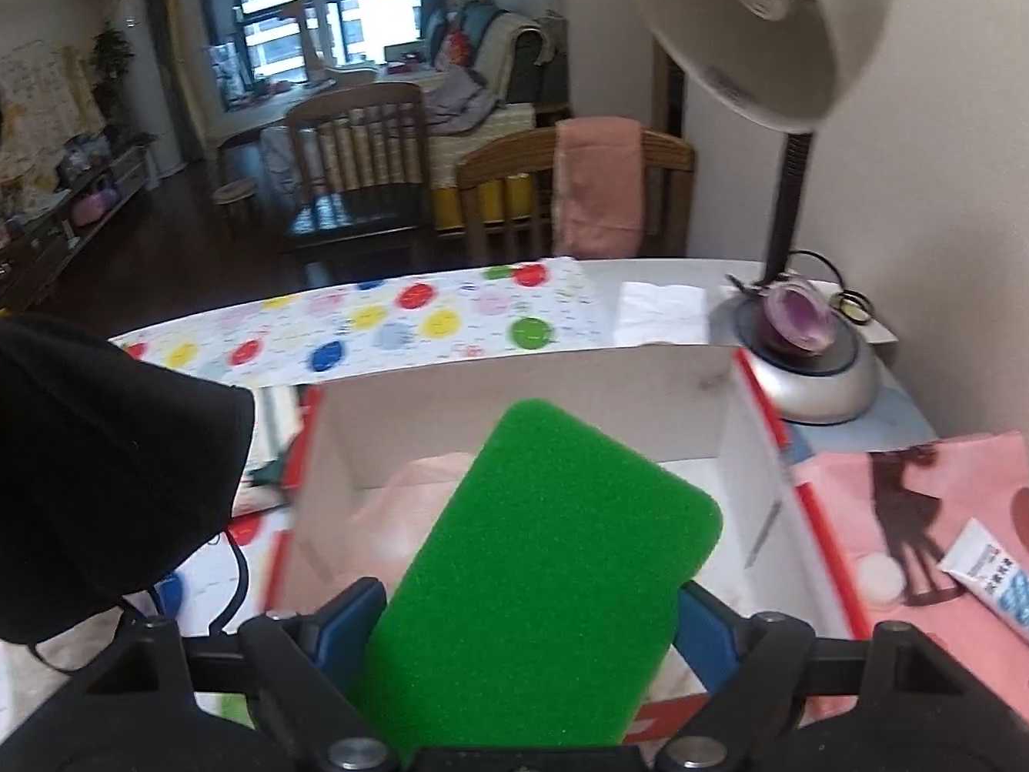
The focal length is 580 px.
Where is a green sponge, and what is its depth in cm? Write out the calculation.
Pixel: (542, 584)
Edges: (421, 548), (653, 675)
Apparent span = √((653 - 421)² + (675 - 548)²) = 264 px
Real span ≈ 6.4 cm
Depth = focal length × real span / apparent span = 580 × 6.4 / 264 = 14.1 cm
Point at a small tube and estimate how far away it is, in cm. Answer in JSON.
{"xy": [1004, 584], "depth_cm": 28.9}
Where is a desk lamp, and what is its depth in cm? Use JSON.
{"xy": [796, 153], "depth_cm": 38.0}
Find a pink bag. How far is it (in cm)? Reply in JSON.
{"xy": [950, 530], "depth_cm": 33.3}
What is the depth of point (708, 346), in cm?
34.0
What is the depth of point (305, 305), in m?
0.59
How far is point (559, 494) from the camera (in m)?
0.14
